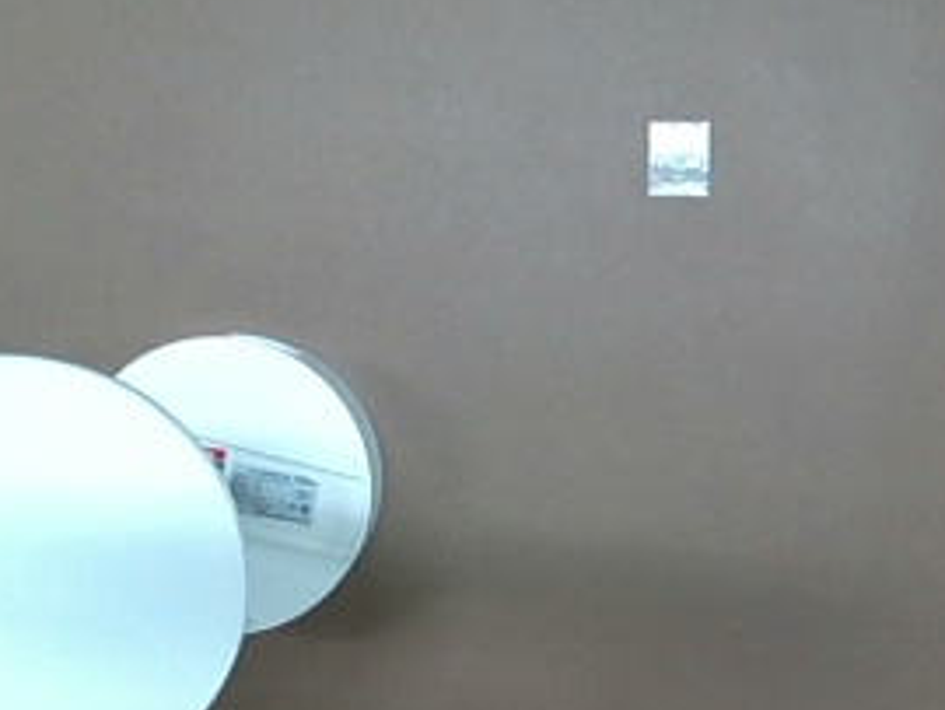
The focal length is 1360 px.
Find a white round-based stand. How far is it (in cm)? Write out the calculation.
Position in the image: (274, 414)
Edge pixels: (212, 336), (337, 582)
Span in the image = √((337 − 212)² + (582 − 336)²) = 276 px
Physical span ≈ 10.6 cm
Distance from the camera = focal length × physical span / span in the image = 1360 × 10.6 / 276 = 52.2 cm
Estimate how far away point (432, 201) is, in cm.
54.3
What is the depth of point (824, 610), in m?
0.57
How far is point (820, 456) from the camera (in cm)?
55.7
